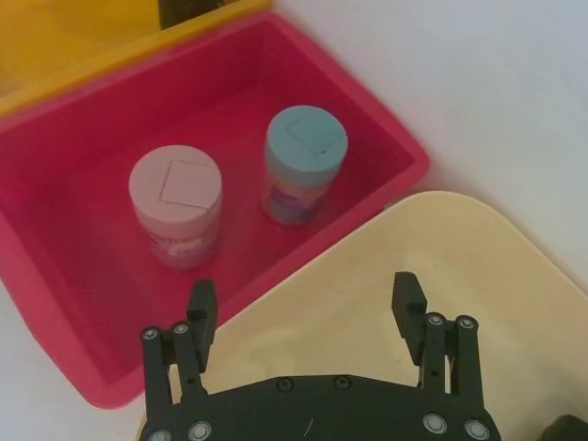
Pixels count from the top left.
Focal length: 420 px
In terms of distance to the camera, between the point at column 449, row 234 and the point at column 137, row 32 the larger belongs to the point at column 137, row 32.
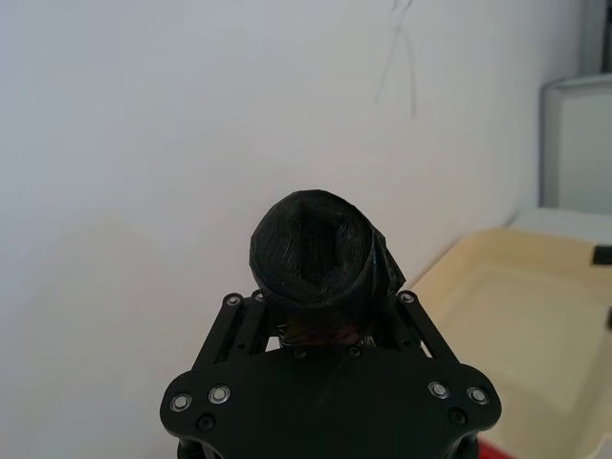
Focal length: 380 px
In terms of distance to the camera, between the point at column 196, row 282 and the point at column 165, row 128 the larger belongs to the point at column 196, row 282.
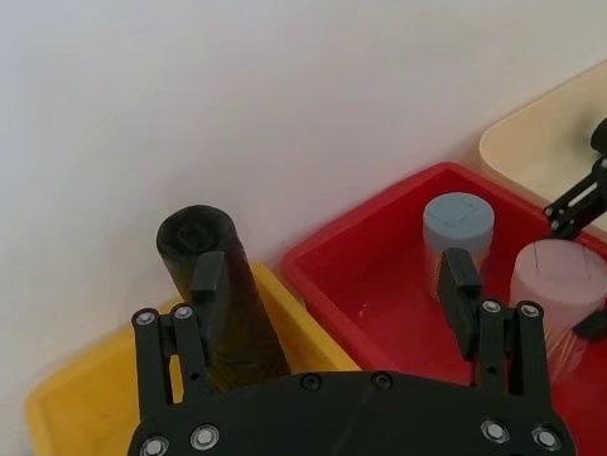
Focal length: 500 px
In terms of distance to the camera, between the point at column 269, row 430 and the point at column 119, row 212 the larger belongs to the point at column 119, row 212.
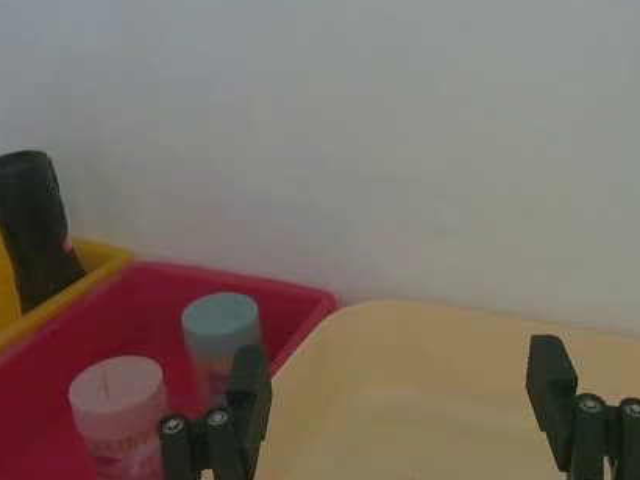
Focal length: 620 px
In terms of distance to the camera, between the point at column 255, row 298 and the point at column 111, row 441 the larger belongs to the point at column 255, row 298.
